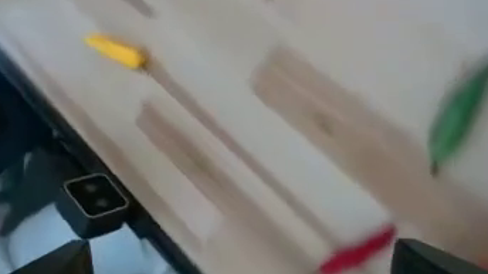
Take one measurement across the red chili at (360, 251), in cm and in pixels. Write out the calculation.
Actual size ≈ 5.3 cm
Edges: (319, 273), (396, 233)
Size in the image = √((396 - 319)² + (273 - 233)²) = 87 px
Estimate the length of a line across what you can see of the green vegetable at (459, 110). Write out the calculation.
Actual size ≈ 1.7 cm
Edges: (444, 103), (475, 119)
Size in the image = √((475 - 444)² + (119 - 103)²) = 35 px
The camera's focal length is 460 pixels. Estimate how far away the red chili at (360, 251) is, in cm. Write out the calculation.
Depth = focal length × actual size / size in the image = 460 × 5.3 / 87 = 28.0 cm
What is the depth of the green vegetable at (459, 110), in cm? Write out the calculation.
Depth = focal length × actual size / size in the image = 460 × 1.7 / 35 = 22.3 cm
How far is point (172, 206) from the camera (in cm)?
37.5
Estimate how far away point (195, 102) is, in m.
0.340
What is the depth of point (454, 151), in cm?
23.9
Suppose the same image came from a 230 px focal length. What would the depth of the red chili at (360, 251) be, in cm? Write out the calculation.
Depth = focal length × actual size / size in the image = 230 × 5.3 / 87 = 14.0 cm
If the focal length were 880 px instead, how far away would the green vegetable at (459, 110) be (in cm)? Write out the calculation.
Depth = focal length × actual size / size in the image = 880 × 1.7 / 35 = 42.7 cm
